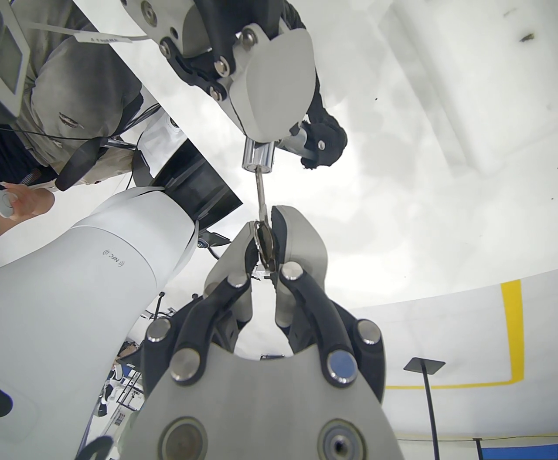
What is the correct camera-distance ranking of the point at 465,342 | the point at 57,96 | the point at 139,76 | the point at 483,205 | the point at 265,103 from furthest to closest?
the point at 465,342
the point at 57,96
the point at 139,76
the point at 483,205
the point at 265,103

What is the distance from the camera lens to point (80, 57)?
1.449 feet

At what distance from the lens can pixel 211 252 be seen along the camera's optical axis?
1.672 m

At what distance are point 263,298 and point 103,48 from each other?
5.998ft

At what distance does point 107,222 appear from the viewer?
39.2 centimetres

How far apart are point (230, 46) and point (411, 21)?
281 mm

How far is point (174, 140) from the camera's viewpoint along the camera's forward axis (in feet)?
2.391

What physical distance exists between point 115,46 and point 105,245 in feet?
1.165

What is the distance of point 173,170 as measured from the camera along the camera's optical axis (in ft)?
2.725

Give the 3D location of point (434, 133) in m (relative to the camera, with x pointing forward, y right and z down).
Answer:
(0.291, 0.242, -0.132)

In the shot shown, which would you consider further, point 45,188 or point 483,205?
point 45,188

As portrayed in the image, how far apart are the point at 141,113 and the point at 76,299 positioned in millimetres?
683

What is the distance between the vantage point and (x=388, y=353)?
1.835 metres

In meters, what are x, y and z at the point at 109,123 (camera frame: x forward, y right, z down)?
(0.587, -0.474, -0.293)

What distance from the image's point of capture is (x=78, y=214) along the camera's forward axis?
5.889 ft

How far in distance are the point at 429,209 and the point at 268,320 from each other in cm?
203.5

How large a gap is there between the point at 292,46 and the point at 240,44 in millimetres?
27

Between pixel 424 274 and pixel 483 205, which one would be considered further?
pixel 424 274

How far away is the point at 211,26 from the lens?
84 mm

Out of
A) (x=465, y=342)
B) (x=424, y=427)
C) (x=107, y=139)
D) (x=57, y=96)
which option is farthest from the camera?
(x=424, y=427)

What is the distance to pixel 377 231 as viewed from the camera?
0.416 meters

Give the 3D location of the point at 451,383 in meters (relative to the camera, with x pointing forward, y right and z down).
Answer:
(1.875, 1.817, 1.616)

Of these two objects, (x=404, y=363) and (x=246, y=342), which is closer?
(x=404, y=363)
